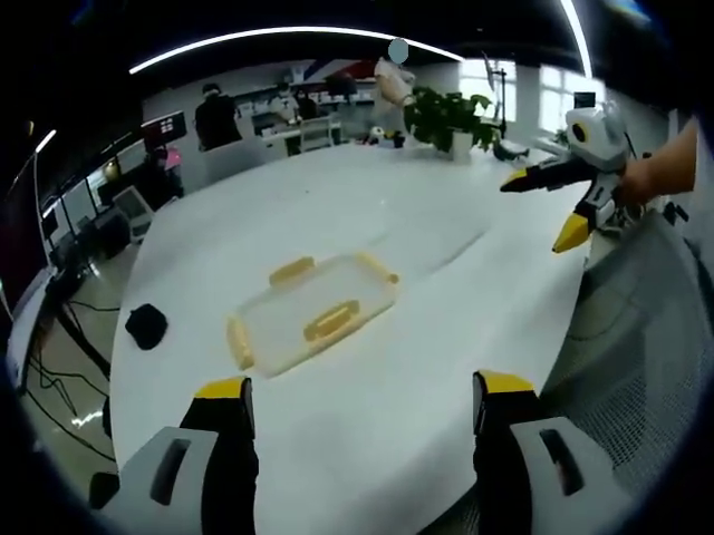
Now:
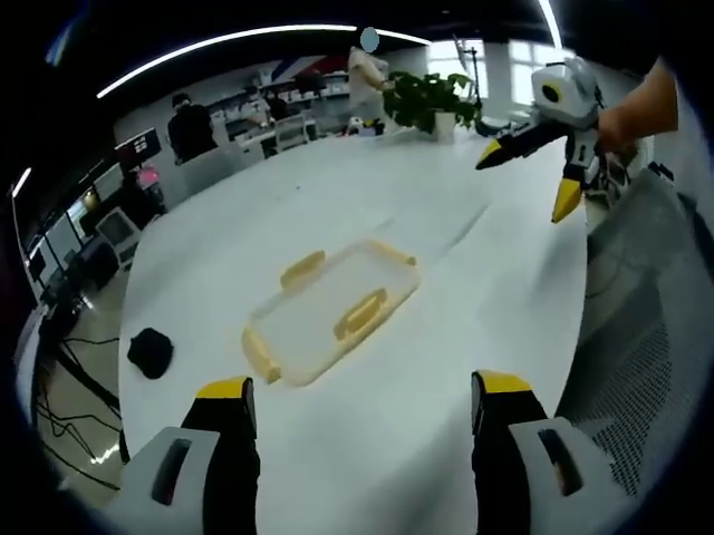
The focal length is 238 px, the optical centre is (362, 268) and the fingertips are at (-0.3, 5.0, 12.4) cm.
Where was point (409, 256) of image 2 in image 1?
[391, 274]
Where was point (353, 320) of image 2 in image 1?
[322, 326]
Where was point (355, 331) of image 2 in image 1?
[324, 336]
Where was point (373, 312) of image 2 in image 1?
[343, 321]
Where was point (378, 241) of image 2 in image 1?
[367, 254]
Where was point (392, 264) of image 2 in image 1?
[374, 279]
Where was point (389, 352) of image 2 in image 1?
[353, 360]
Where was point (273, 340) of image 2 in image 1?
[253, 332]
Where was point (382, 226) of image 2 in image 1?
[375, 240]
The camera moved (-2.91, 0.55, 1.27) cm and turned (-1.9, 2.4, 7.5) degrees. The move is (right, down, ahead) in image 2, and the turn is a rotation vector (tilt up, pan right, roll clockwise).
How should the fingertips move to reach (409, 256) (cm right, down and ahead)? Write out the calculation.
Same point in image 1: (391, 274)
Lens distortion: small
Corrected for the turn = (391, 274) rotated by (1.9, -2.4, -7.5) degrees = (381, 263)
Parallax in x = 381 - 409 = -28 px
Pixels from centre = 381 - 362 = 19 px
Depth = (focal length · move right - pixels from centre · move ahead) / parallax = (238 · (-2.91) - 19 · 1.27) / (-28) = (-692.58 - 24.13) / (-28) = -716.71 / (-28) = 25.6 cm
Right of the camera = (x - centre x) · depth / focal length = (409 - 362) · 25.6 / 238 = 5.1 cm
Down from the camera = (y - centre y) · depth / focal length = (256 - 268) · 25.6 / 238 = -1.3 cm
Offset = (right, down, depth) - fingertips = (5.1, -1.3, 25.6) - (-0.3, 5.0, 12.4) = (5.4, -6.3, 13.2) cm
Would the fingertips close on that exact spot? no
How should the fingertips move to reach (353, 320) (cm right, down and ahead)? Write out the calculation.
Same point in image 1: (322, 326)
Lens distortion: small
Corrected for the turn = (322, 326) rotated by (1.9, -2.4, -7.5) degrees = (319, 323)
Parallax in x = 319 - 353 = -34 px
Pixels from centre = 319 - 362 = -43 px
Depth = (focal length · move right - pixels from centre · move ahead) / parallax = (238 · (-2.91) - (-43) · 1.27) / (-34) = (-692.58 - (-54.61)) / (-34) = -637.97 / (-34) = 18.8 cm
Right of the camera = (x - centre x) · depth / focal length = (353 - 362) · 18.8 / 238 = -0.7 cm
Down from the camera = (y - centre y) · depth / focal length = (320 - 268) · 18.8 / 238 = 4.1 cm
Offset = (right, down, depth) - fingertips = (-0.7, 4.1, 18.8) - (-0.3, 5.0, 12.4) = (-0.4, -0.9, 6.4) cm
Would the fingertips close on that exact spot? no
